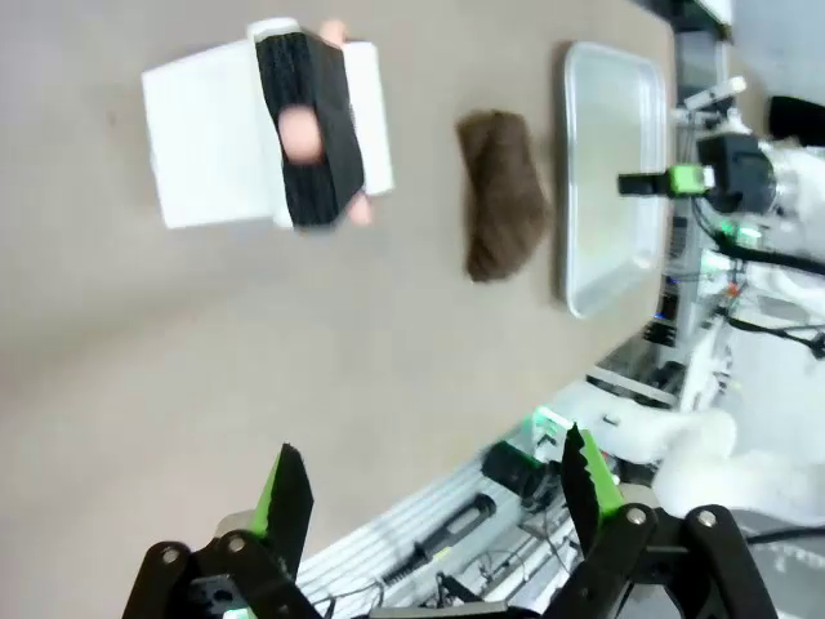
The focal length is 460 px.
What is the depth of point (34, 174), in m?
0.193
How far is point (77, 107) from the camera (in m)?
0.198
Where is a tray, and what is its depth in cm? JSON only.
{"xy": [614, 89], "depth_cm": 56.3}
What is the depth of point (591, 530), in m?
0.104
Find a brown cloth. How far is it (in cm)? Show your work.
Pixel: (508, 209)
Endpoints: (470, 197), (542, 193)
Apparent size = √((542 - 470)² + (197 - 193)²) = 72 px
Physical size ≈ 7.1 cm
Distance = focal length · physical size / apparent size = 460 · 7.1 / 72 = 45.4 cm
